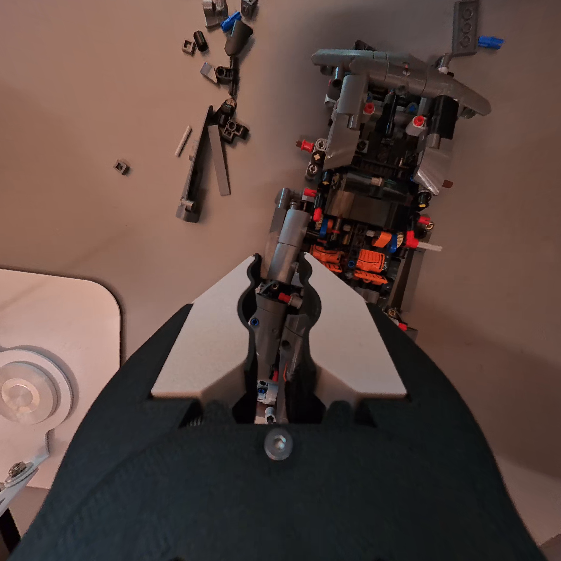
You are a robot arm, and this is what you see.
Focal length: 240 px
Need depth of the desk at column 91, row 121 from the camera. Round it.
18 cm
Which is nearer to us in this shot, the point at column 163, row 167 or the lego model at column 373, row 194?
The lego model at column 373, row 194
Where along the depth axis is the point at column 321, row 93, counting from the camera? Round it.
18 cm
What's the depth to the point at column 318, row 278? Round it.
11 cm
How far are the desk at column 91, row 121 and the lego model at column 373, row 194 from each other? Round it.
22 cm
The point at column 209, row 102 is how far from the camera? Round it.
18 cm
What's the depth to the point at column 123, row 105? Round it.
18 cm
